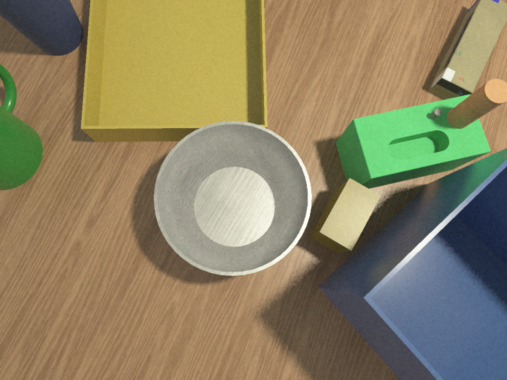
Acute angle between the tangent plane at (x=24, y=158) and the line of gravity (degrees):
0
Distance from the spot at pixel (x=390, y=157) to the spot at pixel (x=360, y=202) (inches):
1.9
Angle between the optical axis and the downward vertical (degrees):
12
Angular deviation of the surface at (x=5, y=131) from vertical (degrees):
0
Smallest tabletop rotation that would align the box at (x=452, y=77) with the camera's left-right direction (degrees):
61
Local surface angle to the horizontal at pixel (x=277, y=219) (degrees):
44
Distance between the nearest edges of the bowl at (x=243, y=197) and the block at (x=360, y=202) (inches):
0.6
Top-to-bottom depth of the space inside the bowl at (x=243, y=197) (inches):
2.3
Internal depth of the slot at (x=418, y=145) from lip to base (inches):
0.7
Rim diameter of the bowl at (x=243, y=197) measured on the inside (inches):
5.2
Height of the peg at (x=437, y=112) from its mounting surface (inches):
0.4
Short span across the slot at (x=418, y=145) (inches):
0.8
